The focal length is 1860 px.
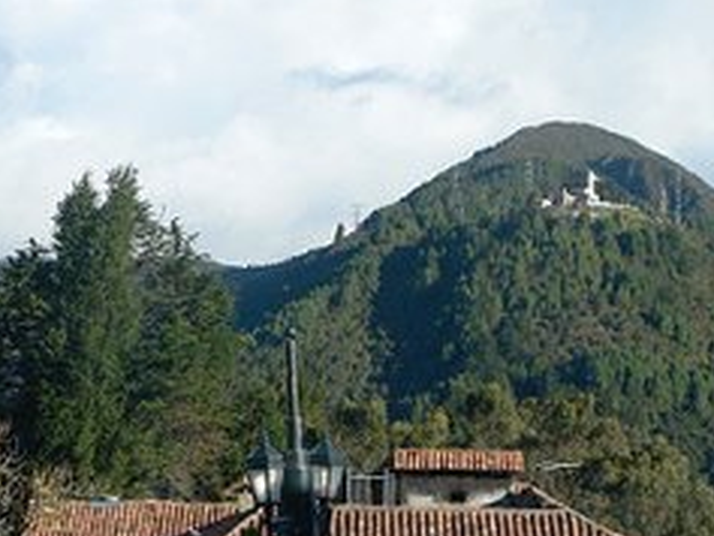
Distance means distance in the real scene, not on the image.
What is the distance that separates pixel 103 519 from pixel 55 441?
5.58 m

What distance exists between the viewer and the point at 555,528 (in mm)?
37091

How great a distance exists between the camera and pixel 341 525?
37.5 m

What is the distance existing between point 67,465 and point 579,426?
27.5 m

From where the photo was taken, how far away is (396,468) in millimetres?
56432

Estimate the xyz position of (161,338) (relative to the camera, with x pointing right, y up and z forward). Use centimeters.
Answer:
(-617, -223, 5834)

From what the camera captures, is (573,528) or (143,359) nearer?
(573,528)

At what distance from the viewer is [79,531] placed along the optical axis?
46.2 metres

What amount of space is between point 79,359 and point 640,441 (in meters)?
32.1

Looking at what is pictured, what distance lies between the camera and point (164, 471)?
5795 cm

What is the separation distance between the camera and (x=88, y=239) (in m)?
55.8

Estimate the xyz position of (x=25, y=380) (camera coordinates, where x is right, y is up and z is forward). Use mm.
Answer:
(-9595, -3261, 53216)

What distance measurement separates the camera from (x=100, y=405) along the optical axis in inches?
2078

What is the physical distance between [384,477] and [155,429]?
7.45m

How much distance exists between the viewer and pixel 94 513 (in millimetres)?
47020

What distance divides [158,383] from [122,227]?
5.15m

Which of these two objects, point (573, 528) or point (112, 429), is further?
point (112, 429)

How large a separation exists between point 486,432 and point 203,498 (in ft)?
56.9

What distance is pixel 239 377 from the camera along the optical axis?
70638 mm

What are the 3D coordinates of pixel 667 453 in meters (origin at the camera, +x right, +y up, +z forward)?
(11.54, -6.95, 70.44)
